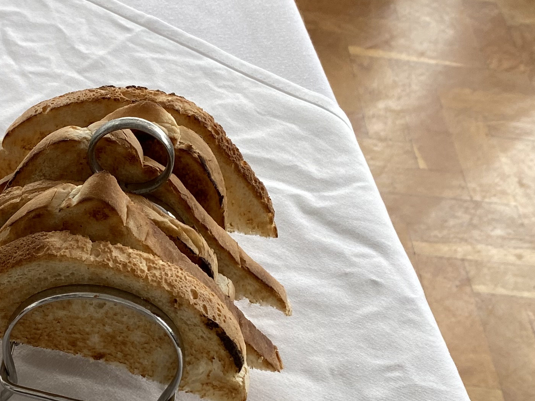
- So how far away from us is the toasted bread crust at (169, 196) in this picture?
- 55.2 cm
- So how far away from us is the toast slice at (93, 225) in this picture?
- 51.8 cm
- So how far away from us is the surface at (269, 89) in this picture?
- 73.3 cm
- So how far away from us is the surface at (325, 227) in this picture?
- 64.7 cm
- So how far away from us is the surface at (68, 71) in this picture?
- 72.1 cm
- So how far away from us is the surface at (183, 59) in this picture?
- 74.3 cm
